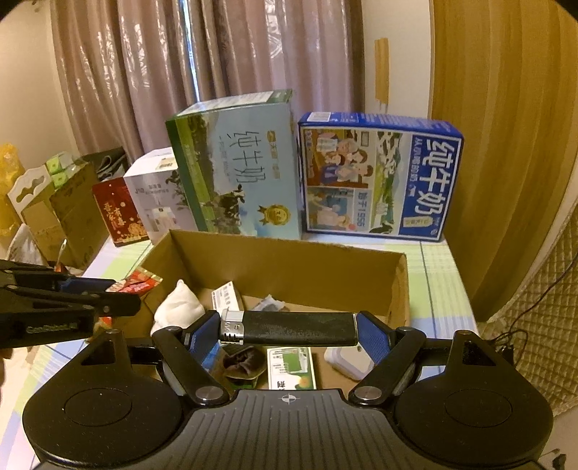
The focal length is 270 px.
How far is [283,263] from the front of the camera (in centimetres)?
35.5

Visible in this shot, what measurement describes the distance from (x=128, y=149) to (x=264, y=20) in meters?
1.038

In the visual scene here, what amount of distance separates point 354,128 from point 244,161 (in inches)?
7.19

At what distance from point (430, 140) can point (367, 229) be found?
20.9 cm

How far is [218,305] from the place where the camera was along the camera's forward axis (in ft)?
1.237

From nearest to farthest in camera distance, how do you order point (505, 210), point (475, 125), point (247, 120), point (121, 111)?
point (247, 120)
point (475, 125)
point (505, 210)
point (121, 111)

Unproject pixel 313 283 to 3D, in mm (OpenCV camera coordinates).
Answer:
(32, 46, 367)

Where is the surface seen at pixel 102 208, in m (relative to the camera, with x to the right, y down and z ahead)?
(-0.418, -0.093, 0.495)

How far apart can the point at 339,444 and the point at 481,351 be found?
0.193 ft

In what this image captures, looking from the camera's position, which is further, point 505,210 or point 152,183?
point 505,210

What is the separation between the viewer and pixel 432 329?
351mm

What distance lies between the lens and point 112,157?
1218 mm

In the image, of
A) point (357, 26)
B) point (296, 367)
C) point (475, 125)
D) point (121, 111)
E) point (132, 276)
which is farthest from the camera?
point (121, 111)

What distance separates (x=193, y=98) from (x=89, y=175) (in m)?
0.652

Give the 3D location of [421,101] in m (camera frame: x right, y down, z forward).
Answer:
(0.273, -0.308, 0.450)

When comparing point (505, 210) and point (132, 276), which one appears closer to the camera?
point (132, 276)

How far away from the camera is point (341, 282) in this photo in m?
0.350

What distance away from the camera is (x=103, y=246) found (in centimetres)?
114.3

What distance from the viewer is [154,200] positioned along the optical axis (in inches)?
18.69

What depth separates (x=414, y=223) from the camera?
473mm

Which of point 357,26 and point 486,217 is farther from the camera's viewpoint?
point 357,26

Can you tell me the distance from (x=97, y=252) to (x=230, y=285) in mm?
1100

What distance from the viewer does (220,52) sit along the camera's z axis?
1002 millimetres
